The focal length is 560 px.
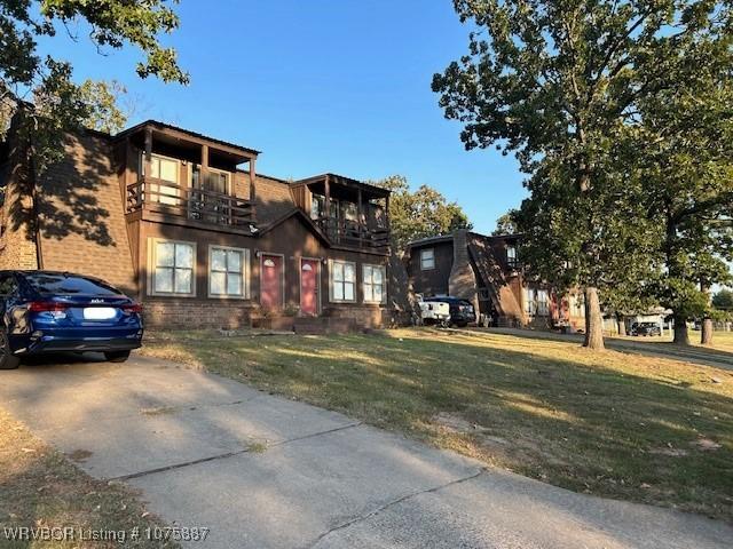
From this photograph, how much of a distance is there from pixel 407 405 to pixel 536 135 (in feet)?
43.6

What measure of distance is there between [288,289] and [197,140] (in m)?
6.22

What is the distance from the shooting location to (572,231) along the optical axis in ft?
58.1

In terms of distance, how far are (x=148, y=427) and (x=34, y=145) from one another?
36.1 ft

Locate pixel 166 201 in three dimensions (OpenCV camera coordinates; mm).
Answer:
(-6560, -2387, 18516)

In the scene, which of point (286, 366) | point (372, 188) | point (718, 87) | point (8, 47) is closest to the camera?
point (286, 366)

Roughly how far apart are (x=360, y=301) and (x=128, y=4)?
51.5ft

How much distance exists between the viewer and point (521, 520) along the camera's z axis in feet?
14.0

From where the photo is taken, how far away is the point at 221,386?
8391 mm

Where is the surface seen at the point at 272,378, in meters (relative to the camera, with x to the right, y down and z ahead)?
(-1.54, 1.69, 9.18)

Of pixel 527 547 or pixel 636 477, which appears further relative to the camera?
pixel 636 477

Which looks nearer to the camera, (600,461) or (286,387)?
(600,461)

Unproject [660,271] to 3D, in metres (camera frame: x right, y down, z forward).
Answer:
(10.26, -0.10, 19.70)

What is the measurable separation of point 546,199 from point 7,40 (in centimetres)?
1620

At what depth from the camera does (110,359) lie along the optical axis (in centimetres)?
988

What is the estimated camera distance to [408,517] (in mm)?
4195

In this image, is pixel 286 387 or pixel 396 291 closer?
pixel 286 387

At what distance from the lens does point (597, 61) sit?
59.6 ft

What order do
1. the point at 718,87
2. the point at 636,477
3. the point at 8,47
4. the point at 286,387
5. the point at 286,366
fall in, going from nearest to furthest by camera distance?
the point at 636,477 < the point at 286,387 < the point at 286,366 < the point at 8,47 < the point at 718,87

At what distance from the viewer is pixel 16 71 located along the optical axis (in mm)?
12336

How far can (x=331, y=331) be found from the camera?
754 inches

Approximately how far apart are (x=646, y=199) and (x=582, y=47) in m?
5.44

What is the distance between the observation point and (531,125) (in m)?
17.8
